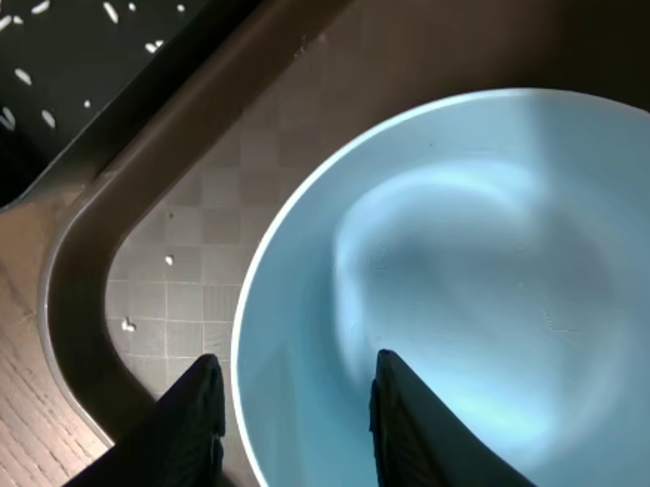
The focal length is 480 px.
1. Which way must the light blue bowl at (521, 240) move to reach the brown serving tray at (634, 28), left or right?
Right.
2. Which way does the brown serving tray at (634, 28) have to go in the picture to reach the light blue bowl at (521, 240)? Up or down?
Down.
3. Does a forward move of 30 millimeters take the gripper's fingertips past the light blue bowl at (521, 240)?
No.
